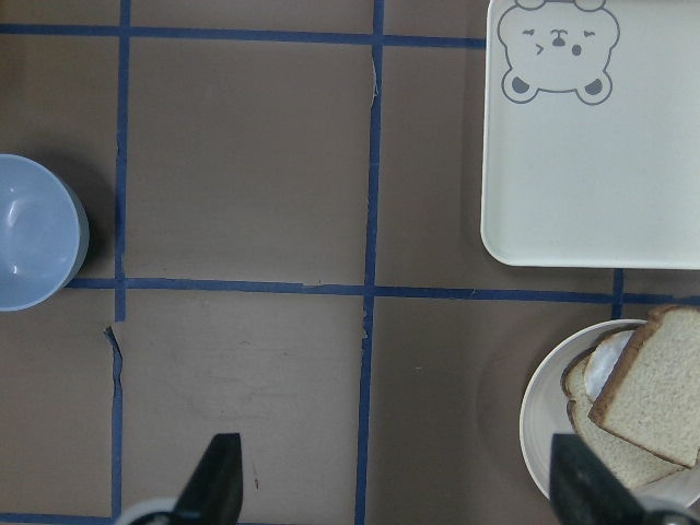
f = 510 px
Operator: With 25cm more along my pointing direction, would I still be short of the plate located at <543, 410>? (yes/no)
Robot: Yes.
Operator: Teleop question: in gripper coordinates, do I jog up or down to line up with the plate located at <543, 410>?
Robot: To aim directly at the plate located at <543, 410>, the end effector must shift, in its own frame, down.
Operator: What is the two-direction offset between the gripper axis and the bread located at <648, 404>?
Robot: It's 25cm right and 10cm down in the gripper's frame.
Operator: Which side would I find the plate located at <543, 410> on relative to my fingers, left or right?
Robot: Pretty sure it's right.
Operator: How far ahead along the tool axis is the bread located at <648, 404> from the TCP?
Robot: Roughly 28cm ahead of the tips.
